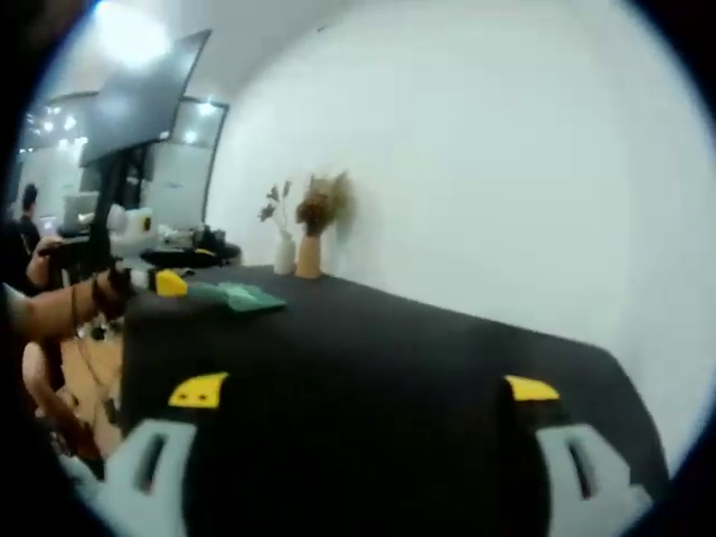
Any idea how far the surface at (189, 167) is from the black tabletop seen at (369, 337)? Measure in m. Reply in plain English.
That's roughly 2.580 metres.
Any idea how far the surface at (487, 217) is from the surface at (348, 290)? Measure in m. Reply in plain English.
That's roughly 0.430 metres.
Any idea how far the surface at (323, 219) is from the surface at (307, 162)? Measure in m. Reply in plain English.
That's roughly 0.397 metres.
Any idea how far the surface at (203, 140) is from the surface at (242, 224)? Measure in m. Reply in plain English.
That's roughly 1.499 metres.
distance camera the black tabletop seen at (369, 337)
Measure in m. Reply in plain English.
About 0.384 metres from the camera.
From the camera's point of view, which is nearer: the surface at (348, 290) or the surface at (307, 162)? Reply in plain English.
The surface at (348, 290), I think.
